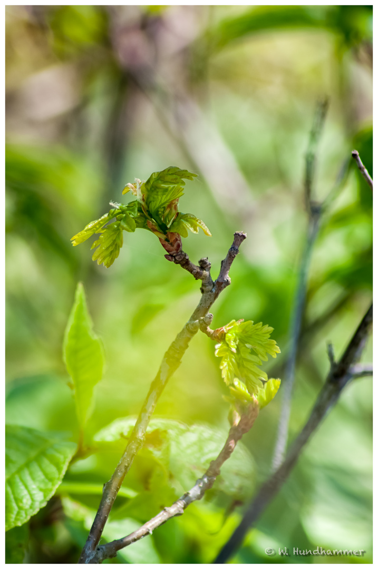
The branch fork at <161, 384> lies at roughly 0.163 m from the camera.
The camera sees the light green leaf at <190, 452> at a depth of 0.205 m.
The blurred brown stem at <300, 283> is at a depth of 0.277 m.
